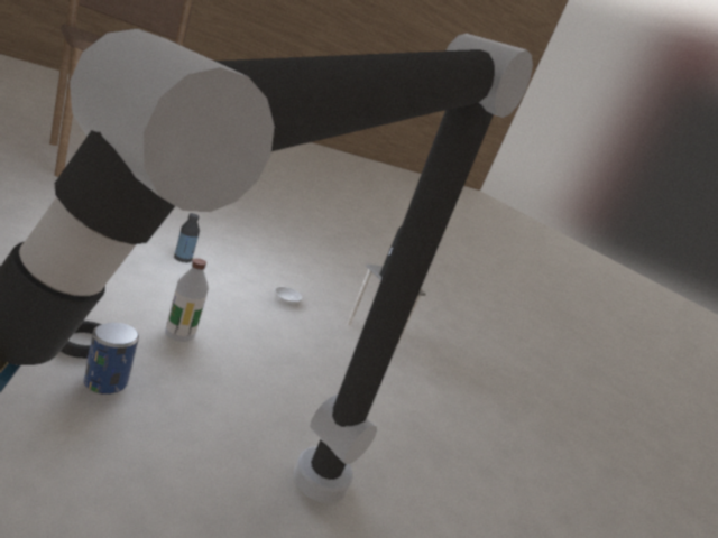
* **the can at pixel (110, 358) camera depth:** 0.8 m
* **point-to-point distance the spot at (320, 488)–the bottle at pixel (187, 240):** 0.9 m
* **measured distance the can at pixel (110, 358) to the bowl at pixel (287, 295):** 0.7 m
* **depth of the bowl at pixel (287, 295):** 1.5 m
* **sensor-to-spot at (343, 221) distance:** 2.5 m
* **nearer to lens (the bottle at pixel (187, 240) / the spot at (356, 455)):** the spot at (356, 455)
